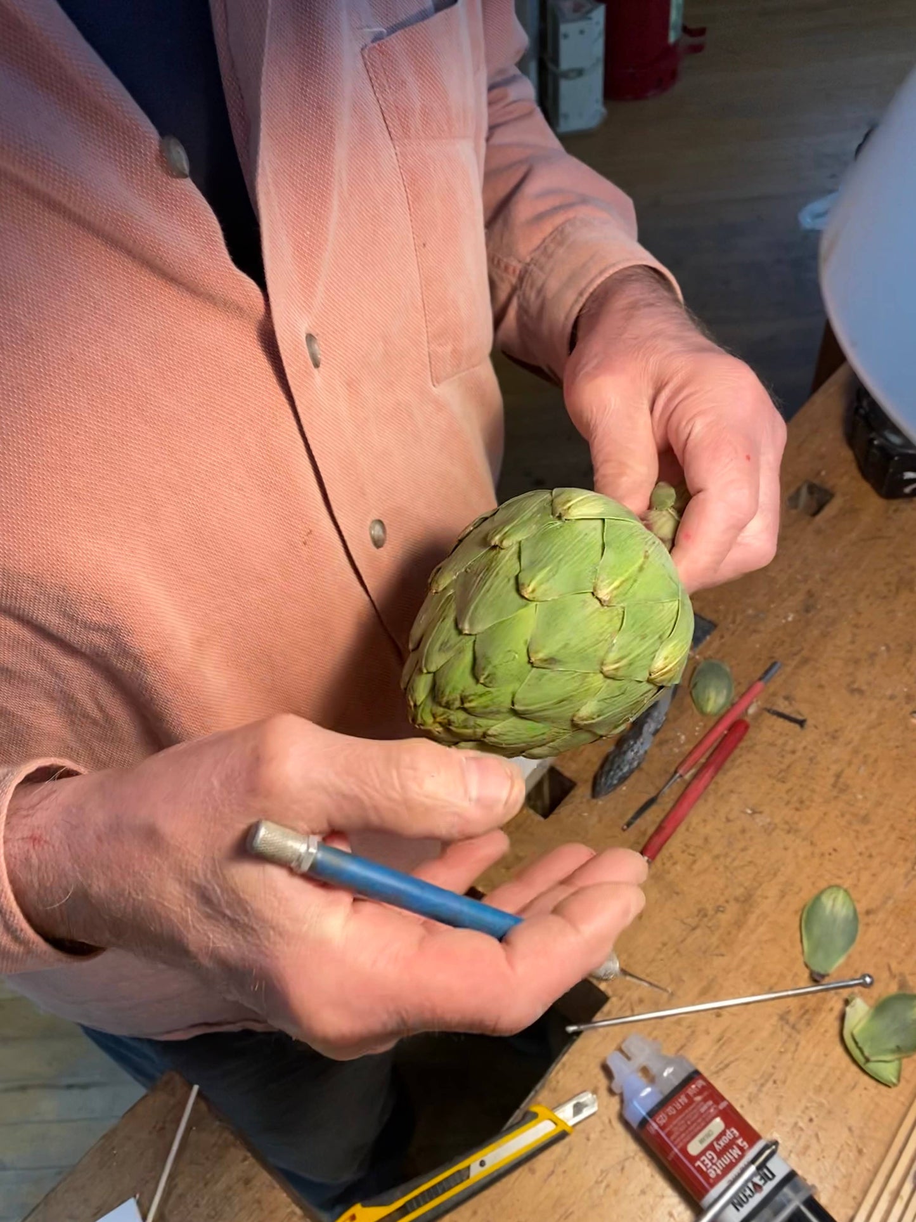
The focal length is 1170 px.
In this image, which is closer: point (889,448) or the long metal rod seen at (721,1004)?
The long metal rod seen at (721,1004) is nearer the lens.
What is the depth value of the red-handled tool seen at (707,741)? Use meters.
The depth is 0.546 meters.
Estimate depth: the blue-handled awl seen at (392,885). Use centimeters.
Its depth is about 35.2 centimeters.
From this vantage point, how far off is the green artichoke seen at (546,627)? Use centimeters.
Estimated at 39.6 centimeters.
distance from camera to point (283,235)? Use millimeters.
Approximately 388 millimeters.
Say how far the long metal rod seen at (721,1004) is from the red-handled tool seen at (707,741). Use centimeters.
The distance is about 12.3 centimeters.
